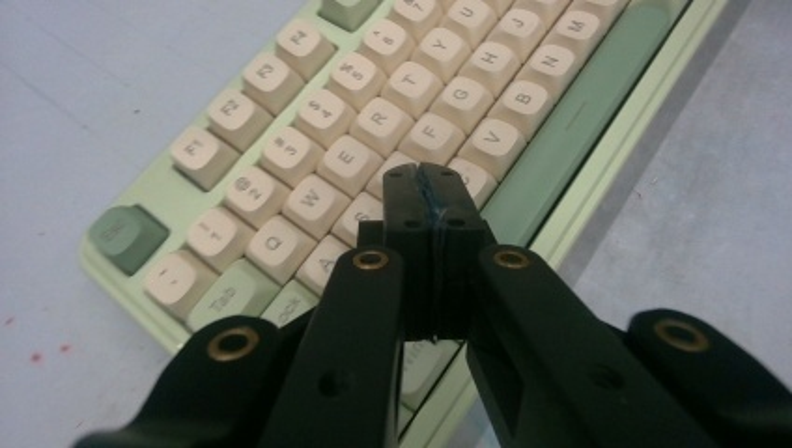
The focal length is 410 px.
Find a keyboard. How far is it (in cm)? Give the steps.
Position in the image: (374, 120)
Edge pixels: (110, 206), (676, 77)
Size in the image = √((676 - 110)² + (206 - 77)²) = 581 px
Real size ≈ 21.2 cm
Depth = focal length × real size / size in the image = 410 × 21.2 / 581 = 15.0 cm
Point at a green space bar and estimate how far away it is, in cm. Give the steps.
Position in the image: (578, 103)
Edge pixels: (558, 103), (602, 132)
Size in the image = √((602 - 558)² + (132 - 103)²) = 53 px
Real size ≈ 1.7 cm
Depth = focal length × real size / size in the image = 410 × 1.7 / 53 = 13.2 cm
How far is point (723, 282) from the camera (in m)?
0.136
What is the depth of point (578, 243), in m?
0.148
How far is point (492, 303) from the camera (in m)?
0.072
